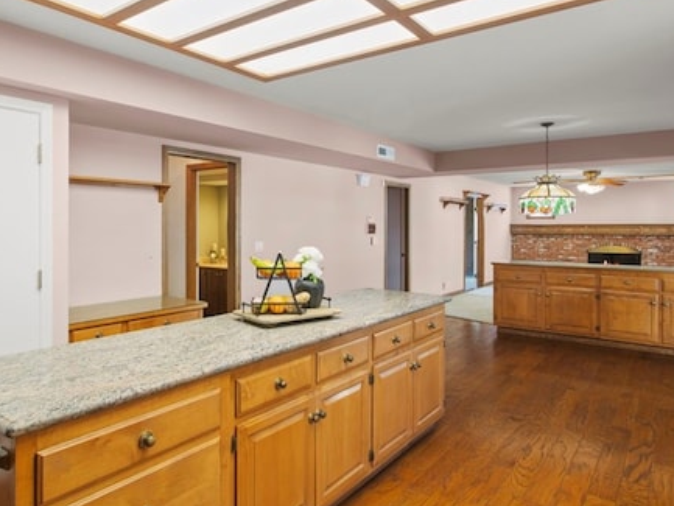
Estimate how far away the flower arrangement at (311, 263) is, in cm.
259.6
